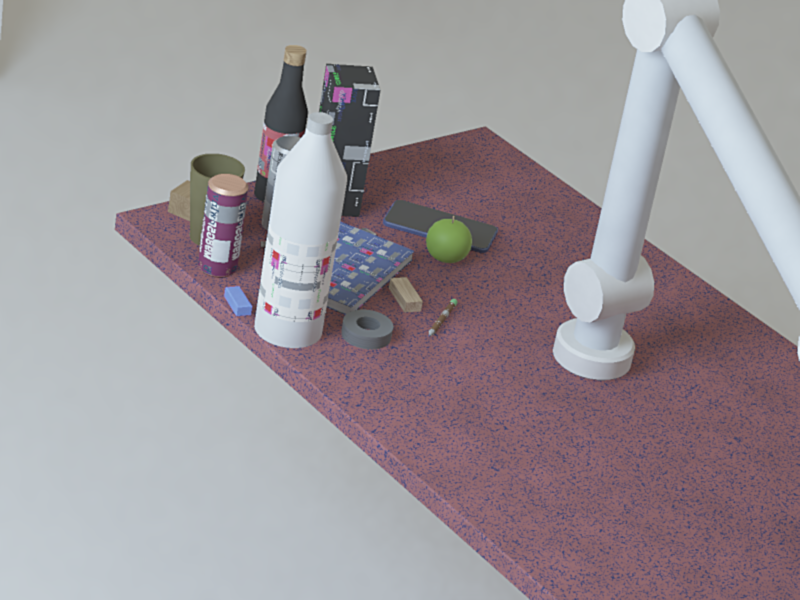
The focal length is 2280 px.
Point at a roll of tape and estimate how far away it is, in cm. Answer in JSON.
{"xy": [364, 336], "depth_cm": 293.6}
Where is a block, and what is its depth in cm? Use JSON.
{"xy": [238, 301], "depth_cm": 296.6}
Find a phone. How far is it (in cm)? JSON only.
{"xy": [426, 219], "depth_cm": 324.2}
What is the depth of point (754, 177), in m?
2.60
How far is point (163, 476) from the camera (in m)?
3.75
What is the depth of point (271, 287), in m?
2.89
